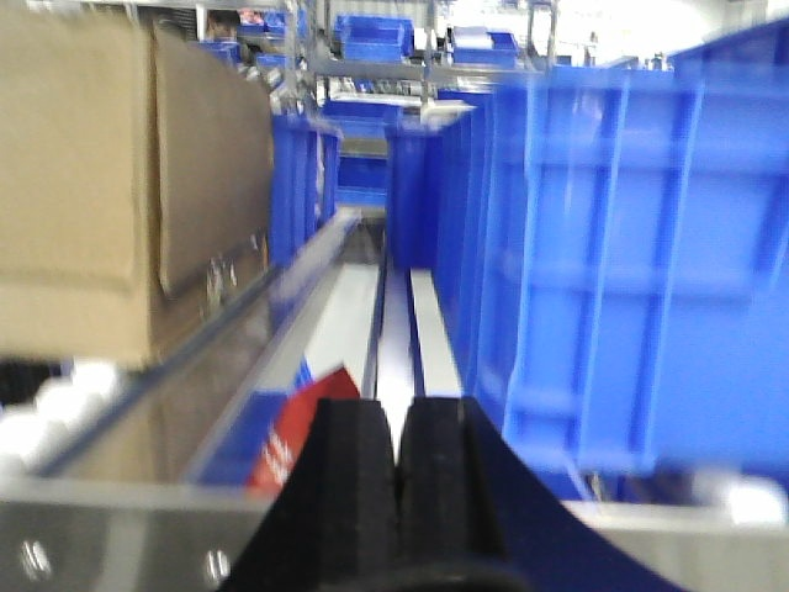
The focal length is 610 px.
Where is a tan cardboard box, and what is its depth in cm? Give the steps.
Position in the image: (138, 147)
Endpoints: (136, 27), (136, 366)
Size in pixels = 366 - 27 = 339 px
Real size ≈ 18.8 cm
Distance = focal length × real size / size in pixels = 610 × 18.8 / 339 = 33.8 cm
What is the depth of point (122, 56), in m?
0.320
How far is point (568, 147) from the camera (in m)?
0.242
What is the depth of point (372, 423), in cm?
10.1
